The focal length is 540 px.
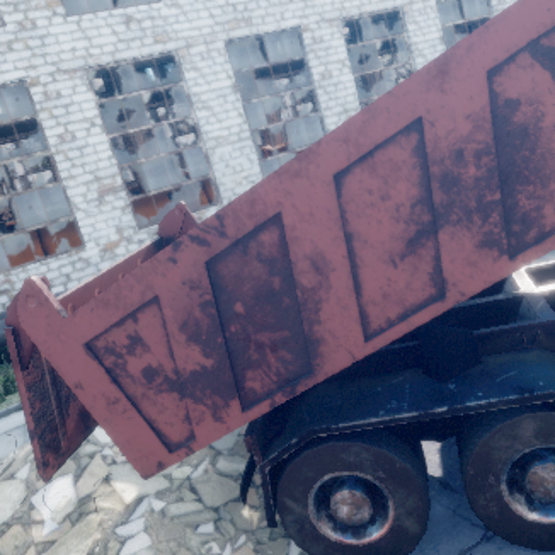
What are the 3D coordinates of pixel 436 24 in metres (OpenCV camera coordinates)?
(6.35, -10.07, 20.43)

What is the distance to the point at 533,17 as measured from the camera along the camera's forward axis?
9.92ft

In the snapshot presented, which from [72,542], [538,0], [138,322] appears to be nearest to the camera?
[538,0]

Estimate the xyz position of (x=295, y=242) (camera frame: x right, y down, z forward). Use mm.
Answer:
(136, -257, 3799)

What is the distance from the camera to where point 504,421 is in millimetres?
4121

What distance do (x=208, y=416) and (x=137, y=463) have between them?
804mm

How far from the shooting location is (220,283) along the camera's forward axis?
4059 millimetres

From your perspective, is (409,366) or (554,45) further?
(409,366)

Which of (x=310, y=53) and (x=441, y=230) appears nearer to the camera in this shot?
(x=441, y=230)

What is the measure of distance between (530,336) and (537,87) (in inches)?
86.5

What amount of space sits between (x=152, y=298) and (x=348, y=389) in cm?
187

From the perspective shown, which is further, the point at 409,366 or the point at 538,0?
the point at 409,366

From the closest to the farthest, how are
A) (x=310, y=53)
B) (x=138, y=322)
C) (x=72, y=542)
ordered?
(x=138, y=322) < (x=72, y=542) < (x=310, y=53)

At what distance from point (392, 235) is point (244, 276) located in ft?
3.64

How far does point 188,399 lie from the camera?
440 cm

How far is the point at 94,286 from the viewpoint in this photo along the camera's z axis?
18.8 ft

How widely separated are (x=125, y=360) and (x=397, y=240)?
232cm

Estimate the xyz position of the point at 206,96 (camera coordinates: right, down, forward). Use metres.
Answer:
(-2.28, -6.01, 17.67)

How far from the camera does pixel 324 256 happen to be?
3.79 meters

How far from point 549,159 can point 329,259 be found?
157cm

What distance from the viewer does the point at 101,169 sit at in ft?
55.4

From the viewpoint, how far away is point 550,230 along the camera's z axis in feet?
11.3

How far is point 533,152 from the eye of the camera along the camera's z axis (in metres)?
3.30
